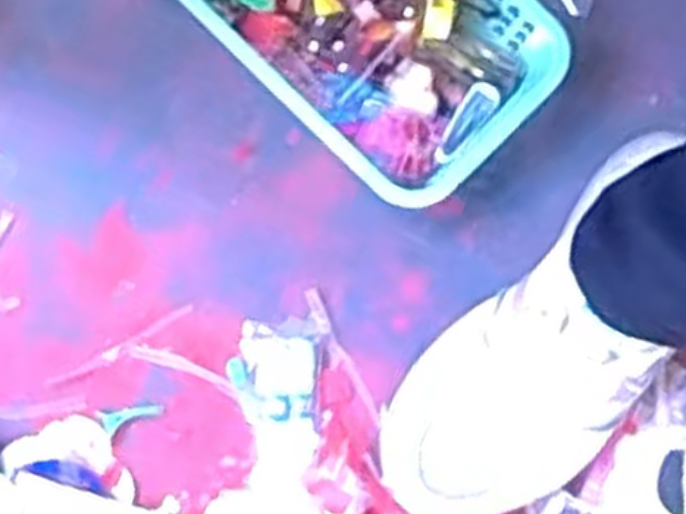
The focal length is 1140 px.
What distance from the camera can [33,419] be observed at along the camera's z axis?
597 mm

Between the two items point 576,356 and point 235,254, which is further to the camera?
point 235,254

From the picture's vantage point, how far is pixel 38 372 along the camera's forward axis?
598 millimetres

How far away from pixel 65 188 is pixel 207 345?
11.6cm

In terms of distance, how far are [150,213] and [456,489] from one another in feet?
0.700

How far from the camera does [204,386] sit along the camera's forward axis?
608 millimetres

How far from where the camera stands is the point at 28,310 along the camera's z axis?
0.602 m

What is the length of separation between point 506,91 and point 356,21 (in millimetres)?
93

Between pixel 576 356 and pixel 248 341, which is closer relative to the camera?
pixel 576 356

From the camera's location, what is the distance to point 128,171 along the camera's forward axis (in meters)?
0.619

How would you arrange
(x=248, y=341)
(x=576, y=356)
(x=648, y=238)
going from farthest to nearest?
(x=248, y=341) > (x=576, y=356) > (x=648, y=238)

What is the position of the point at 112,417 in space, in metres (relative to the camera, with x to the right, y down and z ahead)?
(-0.122, 0.084, 0.602)

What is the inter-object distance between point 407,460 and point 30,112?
0.277m

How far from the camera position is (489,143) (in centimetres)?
58.7

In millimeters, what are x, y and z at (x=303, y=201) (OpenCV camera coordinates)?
(-22, -30, 623)

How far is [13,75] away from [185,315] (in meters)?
0.166

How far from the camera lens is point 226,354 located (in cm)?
60.8

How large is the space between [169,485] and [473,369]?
169 mm

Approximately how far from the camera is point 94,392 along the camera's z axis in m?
0.601

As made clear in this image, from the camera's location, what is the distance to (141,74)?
2.068 ft

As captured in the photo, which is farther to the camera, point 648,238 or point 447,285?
point 447,285

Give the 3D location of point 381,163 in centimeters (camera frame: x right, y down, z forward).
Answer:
(1.9, -4.9, 59.3)

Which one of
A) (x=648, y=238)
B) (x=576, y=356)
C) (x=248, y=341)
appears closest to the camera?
(x=648, y=238)
